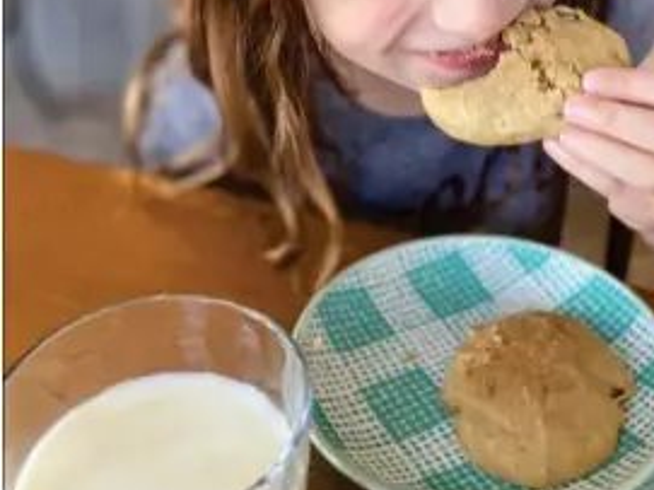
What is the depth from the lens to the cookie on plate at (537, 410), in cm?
41.8
